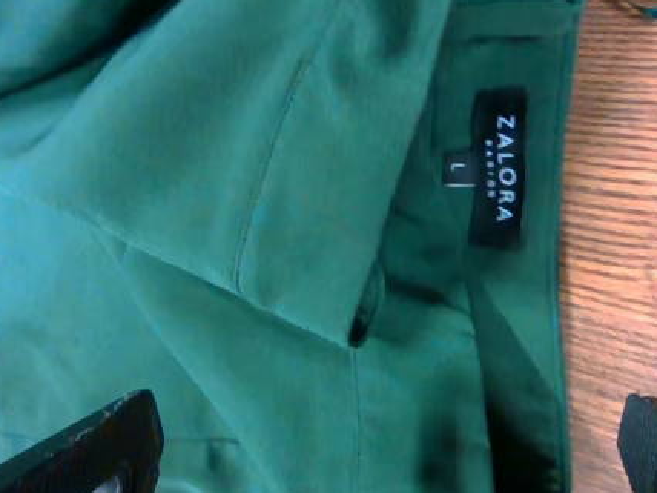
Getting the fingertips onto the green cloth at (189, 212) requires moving 2.3 inches to the left, 0.8 inches up and 2.1 inches forward.
